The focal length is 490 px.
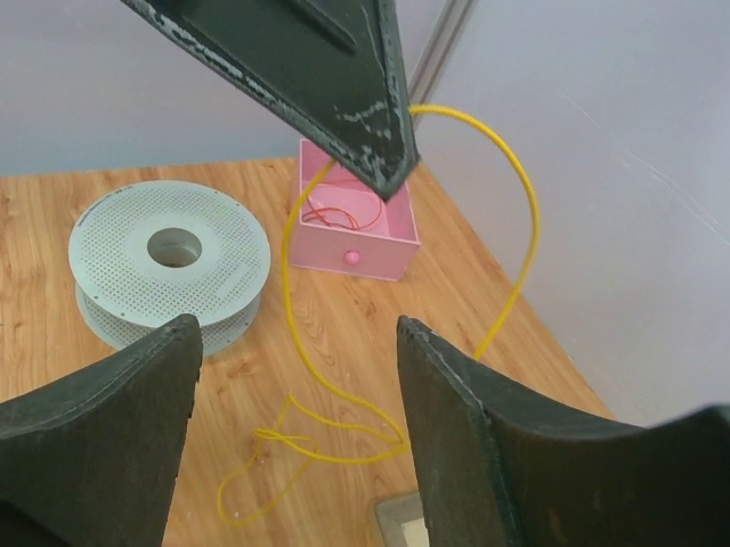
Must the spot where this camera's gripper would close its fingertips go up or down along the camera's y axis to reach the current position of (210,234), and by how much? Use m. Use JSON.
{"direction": "up", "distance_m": 0.059}

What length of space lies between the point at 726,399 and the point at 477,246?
34.3 cm

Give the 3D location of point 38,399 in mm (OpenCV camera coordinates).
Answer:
(-58, 23, 82)

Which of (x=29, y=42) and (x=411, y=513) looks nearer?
(x=411, y=513)

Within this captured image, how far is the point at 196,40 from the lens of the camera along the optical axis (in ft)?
0.370

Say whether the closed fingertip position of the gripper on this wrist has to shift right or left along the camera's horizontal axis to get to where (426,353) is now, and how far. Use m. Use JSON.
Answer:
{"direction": "right", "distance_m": 0.034}

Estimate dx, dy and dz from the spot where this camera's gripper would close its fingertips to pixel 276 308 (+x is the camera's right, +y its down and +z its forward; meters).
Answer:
(-0.083, 0.023, 0.415)

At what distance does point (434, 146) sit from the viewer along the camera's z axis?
0.822m

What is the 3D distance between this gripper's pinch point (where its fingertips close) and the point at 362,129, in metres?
0.062

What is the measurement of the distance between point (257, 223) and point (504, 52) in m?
0.413

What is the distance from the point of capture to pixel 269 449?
459mm

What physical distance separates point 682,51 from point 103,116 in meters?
0.649

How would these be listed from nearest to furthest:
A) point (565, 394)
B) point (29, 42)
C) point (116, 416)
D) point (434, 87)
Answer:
1. point (116, 416)
2. point (29, 42)
3. point (565, 394)
4. point (434, 87)

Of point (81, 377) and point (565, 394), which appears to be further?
point (565, 394)

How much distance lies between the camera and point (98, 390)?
0.085m

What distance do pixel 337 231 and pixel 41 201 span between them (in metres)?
0.352

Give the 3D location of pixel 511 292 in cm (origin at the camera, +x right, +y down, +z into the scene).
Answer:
(20.4, 2.6, 71.2)

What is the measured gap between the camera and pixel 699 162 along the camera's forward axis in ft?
1.673

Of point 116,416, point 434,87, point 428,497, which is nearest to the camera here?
point 116,416

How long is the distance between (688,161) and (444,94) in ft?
1.218

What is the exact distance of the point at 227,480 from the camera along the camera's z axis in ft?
1.407

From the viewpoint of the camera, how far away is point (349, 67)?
11.9 cm

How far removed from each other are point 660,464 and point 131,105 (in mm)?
682

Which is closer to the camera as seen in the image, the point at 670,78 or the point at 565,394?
the point at 670,78

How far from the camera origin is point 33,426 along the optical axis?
6.5 centimetres

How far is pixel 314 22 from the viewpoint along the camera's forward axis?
0.374 ft

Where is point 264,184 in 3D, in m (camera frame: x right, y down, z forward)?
(-0.145, -0.128, 0.689)
